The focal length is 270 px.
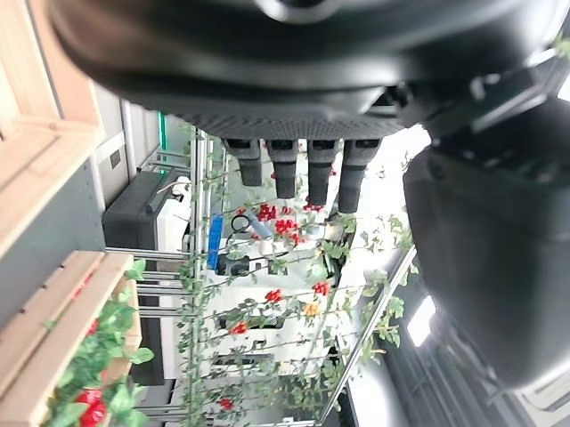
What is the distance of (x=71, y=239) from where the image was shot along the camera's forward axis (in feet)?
2.139

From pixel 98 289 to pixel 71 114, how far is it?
15.20 inches

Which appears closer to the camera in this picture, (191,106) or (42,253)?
(191,106)

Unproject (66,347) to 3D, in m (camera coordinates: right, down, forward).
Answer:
(-0.435, 0.232, 0.501)

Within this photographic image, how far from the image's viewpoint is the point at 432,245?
0.287ft

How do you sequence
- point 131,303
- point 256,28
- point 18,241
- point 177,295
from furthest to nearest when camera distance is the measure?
point 177,295 → point 131,303 → point 18,241 → point 256,28

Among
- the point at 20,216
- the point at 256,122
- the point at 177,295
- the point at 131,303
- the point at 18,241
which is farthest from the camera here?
the point at 177,295

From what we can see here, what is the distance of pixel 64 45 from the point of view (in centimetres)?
5.0

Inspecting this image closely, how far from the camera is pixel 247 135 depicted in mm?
85

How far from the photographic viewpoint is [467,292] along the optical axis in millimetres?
81

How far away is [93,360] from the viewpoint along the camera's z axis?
2.024ft

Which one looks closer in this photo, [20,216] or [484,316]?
[484,316]

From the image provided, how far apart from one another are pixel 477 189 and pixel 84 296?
0.772 metres

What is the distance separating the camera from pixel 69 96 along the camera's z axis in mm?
451

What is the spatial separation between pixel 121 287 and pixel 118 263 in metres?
0.087

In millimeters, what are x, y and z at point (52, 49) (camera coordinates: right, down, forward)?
(-375, -265, 402)

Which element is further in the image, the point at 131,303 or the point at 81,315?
the point at 131,303

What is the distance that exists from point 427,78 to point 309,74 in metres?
0.024

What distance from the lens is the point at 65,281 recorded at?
62.7 centimetres

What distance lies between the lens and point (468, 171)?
0.216 ft

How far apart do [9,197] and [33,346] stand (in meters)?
0.302

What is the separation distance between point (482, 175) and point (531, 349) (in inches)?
2.01

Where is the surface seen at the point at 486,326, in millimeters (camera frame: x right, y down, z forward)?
(56, 30, 80)
